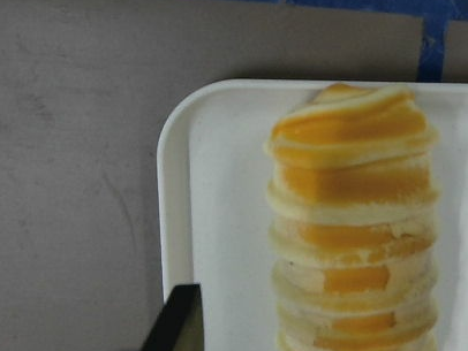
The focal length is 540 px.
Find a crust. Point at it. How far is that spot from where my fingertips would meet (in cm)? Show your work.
Where the fingertips would meet: pixel (346, 297), depth ≈ 16.0 cm
Crust: pixel (349, 336), depth ≈ 19.9 cm
Forward = object depth − fingertip depth = 19.9 − 16.0 = 3.9 cm
Right of the fingertips ≈ 0.4 cm
Down from the fingertips ≈ 2.9 cm
Straight-line distance = √(forward² + right² + down²) = √(3.9² + 0.4² + 2.9²) = 4.9 cm
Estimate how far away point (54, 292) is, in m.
0.248
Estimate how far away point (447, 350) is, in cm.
24.6
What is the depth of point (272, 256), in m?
0.238
